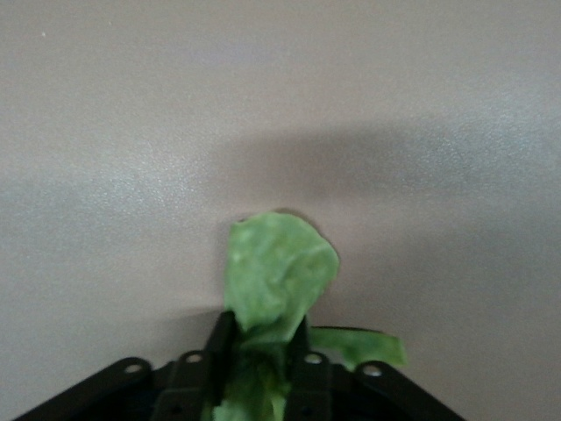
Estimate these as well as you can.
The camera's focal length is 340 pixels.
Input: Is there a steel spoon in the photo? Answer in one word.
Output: No
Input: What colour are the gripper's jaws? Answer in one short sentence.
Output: The gripper's jaws are black.
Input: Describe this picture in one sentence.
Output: A black gripper holds a piece of soft, crumpled green material, possibly cloth, over a plain greyish-beige surface.
Input: Is the surface at [316, 232] less than 30 cm away from where the picture was taken? Answer yes or no.
Output: Yes.
